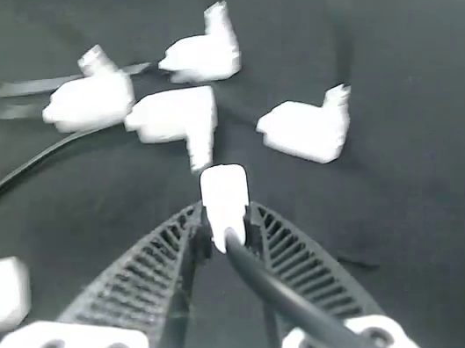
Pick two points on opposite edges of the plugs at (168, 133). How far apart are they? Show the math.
Physical size ≈ 5.3 cm
Edges: (139, 137), (215, 127)
Size in the image = √((215 - 139)² + (137 - 127)²) = 77 px
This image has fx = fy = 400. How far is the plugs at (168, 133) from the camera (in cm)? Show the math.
Distance = focal length · physical size / size in the image = 400 · 5.3 / 77 = 27.5 cm
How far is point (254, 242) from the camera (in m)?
0.113
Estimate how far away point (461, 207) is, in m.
0.259
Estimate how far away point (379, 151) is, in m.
0.280
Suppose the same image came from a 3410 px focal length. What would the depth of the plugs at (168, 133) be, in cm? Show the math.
Distance = focal length · physical size / size in the image = 3410 · 5.3 / 77 = 234.7 cm
